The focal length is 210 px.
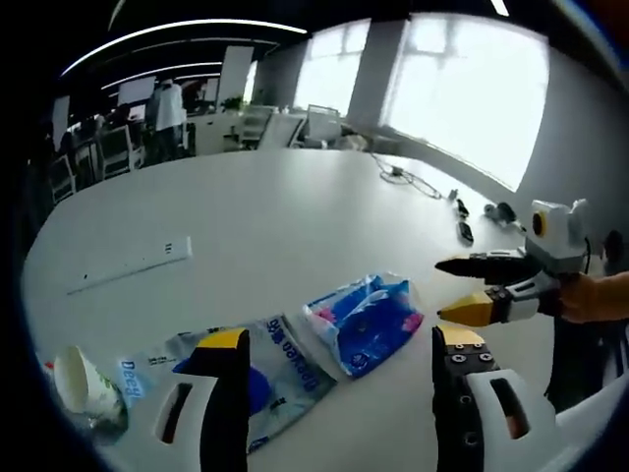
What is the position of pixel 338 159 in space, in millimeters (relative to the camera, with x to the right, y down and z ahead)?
(17, -364, 869)

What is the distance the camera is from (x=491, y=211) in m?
0.780

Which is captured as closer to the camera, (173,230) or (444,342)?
(444,342)

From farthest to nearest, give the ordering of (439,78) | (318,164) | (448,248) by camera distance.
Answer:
(439,78), (318,164), (448,248)

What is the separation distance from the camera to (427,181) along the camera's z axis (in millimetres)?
947

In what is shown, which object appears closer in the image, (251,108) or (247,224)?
(247,224)

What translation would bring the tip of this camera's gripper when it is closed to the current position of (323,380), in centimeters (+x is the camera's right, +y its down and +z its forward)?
(-0.7, 7.4, 3.5)

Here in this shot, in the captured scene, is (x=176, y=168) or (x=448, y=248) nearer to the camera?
(x=448, y=248)

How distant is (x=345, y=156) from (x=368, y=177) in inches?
10.91

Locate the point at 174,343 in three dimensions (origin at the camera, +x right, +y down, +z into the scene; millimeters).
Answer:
(-165, 104, 148)

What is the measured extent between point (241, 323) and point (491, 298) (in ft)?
0.845

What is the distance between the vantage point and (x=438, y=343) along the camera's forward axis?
0.306 ft

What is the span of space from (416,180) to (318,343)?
2.920 ft

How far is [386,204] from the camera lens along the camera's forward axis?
22.38 inches

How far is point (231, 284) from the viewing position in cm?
25.0

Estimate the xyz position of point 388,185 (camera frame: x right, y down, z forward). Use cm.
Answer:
(19.5, -20.6, 71.7)

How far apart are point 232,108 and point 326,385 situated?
3466mm

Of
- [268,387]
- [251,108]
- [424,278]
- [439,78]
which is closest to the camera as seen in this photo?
[268,387]

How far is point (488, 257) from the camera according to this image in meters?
0.204

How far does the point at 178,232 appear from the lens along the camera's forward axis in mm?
300

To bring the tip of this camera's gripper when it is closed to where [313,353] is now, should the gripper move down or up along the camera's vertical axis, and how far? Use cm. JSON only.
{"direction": "down", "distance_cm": 6.9}

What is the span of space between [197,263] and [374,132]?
2458 mm

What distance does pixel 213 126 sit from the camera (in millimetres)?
2117

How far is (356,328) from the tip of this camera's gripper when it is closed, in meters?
0.103

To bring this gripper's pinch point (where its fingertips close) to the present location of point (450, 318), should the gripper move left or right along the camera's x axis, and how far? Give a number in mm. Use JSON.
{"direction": "right", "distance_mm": 103}

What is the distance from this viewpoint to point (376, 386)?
181 millimetres

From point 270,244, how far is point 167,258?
17.9 centimetres
